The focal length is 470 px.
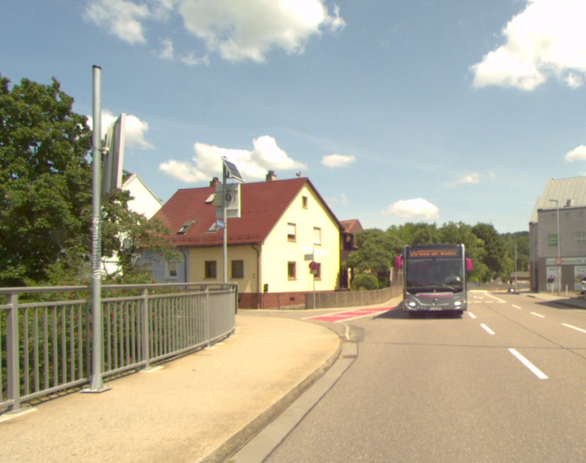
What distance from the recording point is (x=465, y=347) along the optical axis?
10.4 m

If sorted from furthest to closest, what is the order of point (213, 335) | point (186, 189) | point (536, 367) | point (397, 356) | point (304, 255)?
point (186, 189), point (304, 255), point (213, 335), point (397, 356), point (536, 367)

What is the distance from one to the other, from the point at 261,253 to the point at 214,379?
24279 mm

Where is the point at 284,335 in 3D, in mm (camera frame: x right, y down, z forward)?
(-139, 2826, 13034)

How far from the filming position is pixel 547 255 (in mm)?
41912

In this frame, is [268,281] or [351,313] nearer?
[351,313]

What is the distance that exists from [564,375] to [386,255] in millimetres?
28470

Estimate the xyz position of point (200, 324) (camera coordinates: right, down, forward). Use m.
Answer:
(-1.64, 1.83, 9.76)

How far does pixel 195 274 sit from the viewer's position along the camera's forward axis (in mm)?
35258

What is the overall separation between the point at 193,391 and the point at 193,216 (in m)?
32.0

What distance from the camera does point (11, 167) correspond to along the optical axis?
23.8 meters

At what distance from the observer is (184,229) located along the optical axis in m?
37.4

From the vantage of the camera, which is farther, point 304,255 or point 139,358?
point 304,255

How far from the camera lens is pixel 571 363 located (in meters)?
7.44

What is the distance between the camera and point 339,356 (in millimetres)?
9858

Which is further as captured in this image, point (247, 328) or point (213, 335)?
point (247, 328)

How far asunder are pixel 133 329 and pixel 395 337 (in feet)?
23.7

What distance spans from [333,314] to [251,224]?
38.3 ft

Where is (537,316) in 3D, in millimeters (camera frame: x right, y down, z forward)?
(10394, 3577, 17978)

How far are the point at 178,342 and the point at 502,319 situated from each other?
13.2 meters

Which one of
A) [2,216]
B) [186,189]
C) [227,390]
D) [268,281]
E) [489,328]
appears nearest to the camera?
[227,390]

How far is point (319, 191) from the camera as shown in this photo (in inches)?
1440

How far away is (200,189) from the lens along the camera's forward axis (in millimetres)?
41843
